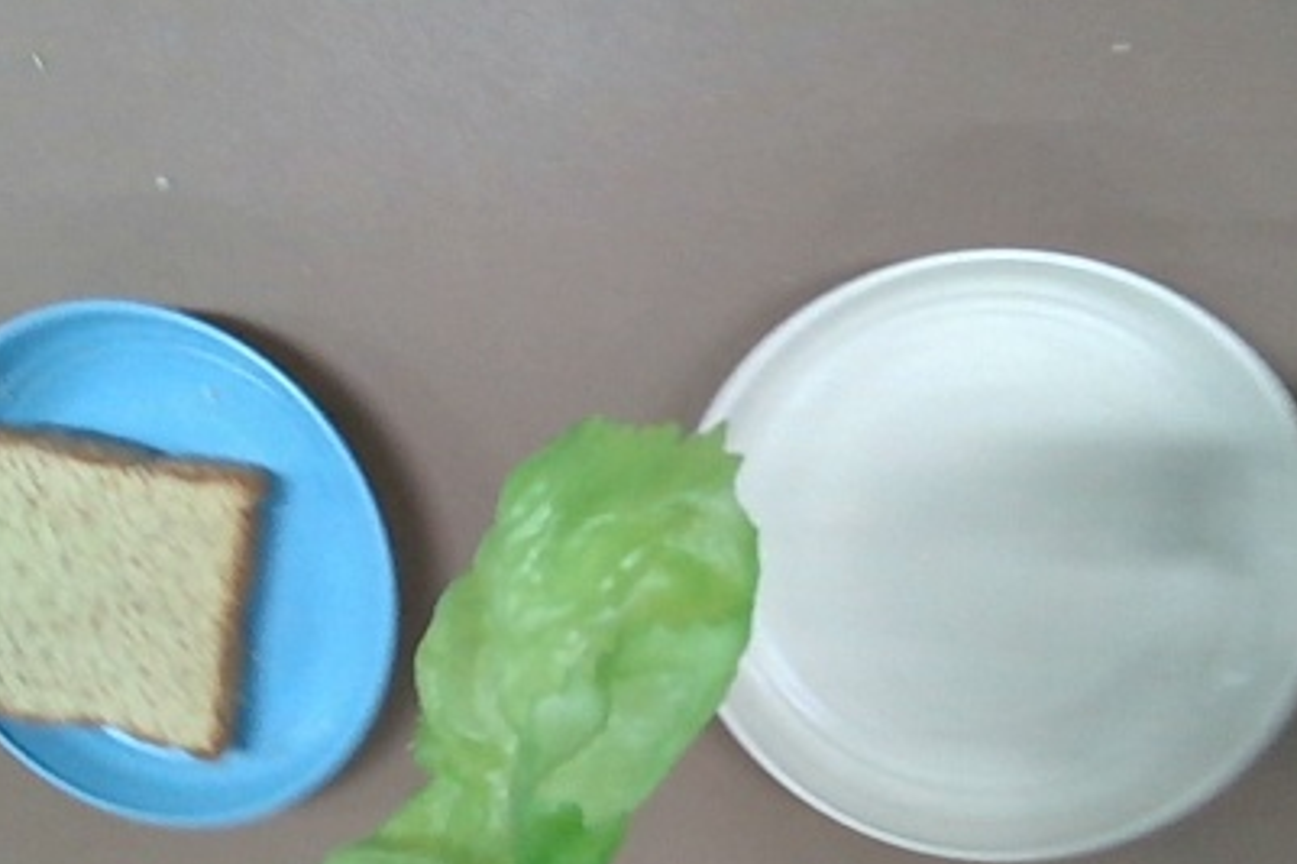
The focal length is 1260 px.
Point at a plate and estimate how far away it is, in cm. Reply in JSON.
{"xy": [1039, 499], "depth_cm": 40.3}
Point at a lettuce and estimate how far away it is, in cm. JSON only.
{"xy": [580, 648], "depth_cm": 15.6}
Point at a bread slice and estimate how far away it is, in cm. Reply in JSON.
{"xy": [56, 580], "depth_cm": 46.6}
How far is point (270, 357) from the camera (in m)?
0.453
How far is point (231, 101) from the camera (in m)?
0.432
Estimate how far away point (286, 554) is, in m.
0.463
